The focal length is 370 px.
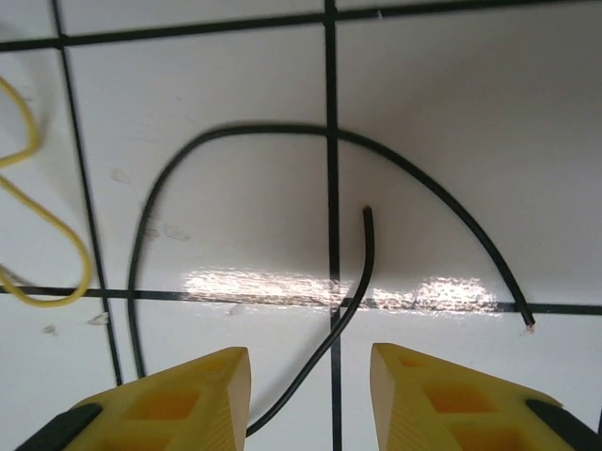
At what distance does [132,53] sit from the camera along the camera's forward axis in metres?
0.13

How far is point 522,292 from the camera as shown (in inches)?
5.15

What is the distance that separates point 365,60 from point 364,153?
0.03 metres

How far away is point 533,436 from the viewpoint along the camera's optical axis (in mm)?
54

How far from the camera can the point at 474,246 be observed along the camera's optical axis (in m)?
0.13

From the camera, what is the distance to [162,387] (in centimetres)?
7.1

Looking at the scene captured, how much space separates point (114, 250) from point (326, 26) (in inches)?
4.68

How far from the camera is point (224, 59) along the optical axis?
12.9 centimetres

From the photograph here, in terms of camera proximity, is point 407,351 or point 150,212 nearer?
point 407,351

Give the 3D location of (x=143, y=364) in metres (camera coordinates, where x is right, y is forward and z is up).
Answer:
(-0.070, 0.165, -0.060)

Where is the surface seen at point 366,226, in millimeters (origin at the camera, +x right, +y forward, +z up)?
(24, 134, 1)

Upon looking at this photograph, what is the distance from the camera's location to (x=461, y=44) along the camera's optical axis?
116 mm

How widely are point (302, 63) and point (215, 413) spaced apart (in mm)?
108

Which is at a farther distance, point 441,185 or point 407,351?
point 441,185

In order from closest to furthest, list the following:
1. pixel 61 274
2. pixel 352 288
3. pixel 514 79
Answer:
1. pixel 514 79
2. pixel 352 288
3. pixel 61 274

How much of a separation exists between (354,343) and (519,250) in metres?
0.07

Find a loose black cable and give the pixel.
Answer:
[363, 281]

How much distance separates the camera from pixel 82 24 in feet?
0.44
